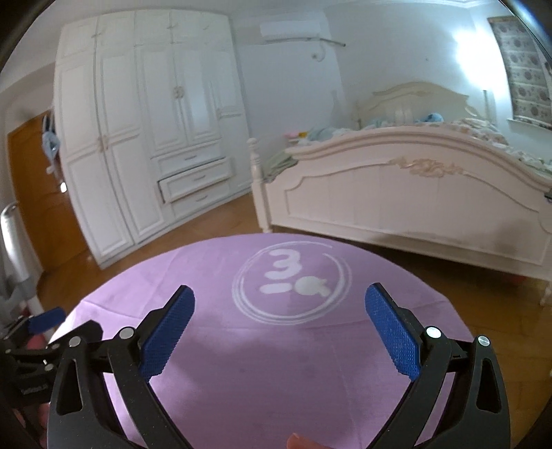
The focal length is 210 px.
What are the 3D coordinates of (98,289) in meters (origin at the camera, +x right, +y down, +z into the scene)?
(-0.336, 0.112, 0.285)

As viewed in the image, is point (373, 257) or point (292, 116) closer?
point (373, 257)

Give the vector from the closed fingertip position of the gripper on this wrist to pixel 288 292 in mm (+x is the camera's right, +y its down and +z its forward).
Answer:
(12, 39, 124)

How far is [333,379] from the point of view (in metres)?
0.144

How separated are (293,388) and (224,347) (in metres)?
0.085

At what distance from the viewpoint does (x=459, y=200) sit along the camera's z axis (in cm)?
64.5

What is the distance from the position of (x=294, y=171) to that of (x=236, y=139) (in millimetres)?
1701

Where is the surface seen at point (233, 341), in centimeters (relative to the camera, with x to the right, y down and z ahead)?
(-4.6, 11.7, 20.0)

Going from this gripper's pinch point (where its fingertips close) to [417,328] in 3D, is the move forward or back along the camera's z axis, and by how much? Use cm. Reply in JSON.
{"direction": "back", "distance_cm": 6.4}

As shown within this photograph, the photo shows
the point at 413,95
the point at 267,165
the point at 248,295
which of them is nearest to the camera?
the point at 248,295

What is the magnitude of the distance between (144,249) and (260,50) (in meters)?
2.860

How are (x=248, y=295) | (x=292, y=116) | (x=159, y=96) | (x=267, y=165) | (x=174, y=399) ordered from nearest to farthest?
(x=174, y=399), (x=248, y=295), (x=267, y=165), (x=159, y=96), (x=292, y=116)

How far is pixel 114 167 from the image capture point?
1.465 meters

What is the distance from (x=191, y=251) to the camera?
1.212ft

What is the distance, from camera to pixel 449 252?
2.495 ft

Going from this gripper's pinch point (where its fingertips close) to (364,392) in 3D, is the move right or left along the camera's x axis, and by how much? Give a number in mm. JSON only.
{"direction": "right", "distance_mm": 69}

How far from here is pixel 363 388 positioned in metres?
0.129

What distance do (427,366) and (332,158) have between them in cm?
100.6

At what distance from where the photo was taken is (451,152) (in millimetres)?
585

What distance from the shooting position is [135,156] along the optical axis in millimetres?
1609

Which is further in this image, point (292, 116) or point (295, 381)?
point (292, 116)

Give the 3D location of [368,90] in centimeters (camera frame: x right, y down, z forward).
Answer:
(125.2, -190.8, 226.7)

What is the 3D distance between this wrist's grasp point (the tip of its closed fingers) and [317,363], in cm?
9.6

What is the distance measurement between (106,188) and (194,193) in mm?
976

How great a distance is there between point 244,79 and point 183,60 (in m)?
0.919

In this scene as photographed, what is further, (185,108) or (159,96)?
(185,108)

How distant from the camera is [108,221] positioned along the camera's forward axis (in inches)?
59.51
